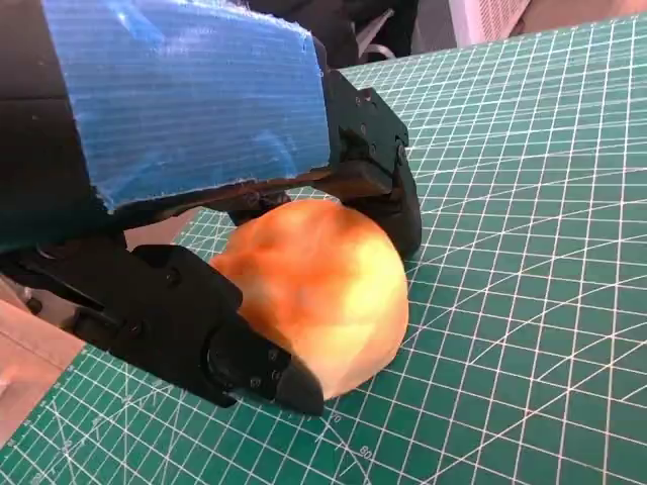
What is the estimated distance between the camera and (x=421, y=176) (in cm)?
20.5

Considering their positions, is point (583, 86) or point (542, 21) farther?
point (542, 21)

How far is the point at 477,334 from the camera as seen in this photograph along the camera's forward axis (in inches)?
5.41

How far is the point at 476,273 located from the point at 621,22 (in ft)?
0.624

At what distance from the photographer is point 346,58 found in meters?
0.932

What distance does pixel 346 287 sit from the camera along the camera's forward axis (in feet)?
0.400

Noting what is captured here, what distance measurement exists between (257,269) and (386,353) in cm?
5.1

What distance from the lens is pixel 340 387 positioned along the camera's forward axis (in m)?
0.124

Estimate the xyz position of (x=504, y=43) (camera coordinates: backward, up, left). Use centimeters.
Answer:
(-26.0, 13.3, -12.1)

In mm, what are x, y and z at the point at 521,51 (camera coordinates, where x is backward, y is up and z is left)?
(-247, 122, -125)

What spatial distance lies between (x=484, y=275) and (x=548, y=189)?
5.1cm

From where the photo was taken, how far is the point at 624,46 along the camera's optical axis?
8.23 inches

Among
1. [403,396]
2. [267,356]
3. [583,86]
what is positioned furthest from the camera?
[583,86]

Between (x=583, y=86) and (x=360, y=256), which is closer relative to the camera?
(x=360, y=256)

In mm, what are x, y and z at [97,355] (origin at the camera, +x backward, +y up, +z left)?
(-210, -59, 120)

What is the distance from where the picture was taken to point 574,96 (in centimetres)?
19.9

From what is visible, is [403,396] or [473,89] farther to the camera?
[473,89]

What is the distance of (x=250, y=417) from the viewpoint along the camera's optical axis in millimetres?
151

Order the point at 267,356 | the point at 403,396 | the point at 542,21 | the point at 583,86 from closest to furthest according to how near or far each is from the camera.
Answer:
the point at 267,356
the point at 403,396
the point at 583,86
the point at 542,21

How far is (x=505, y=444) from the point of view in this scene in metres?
0.113

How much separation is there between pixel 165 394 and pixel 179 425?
0.063 feet

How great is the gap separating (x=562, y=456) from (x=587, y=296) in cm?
5.3
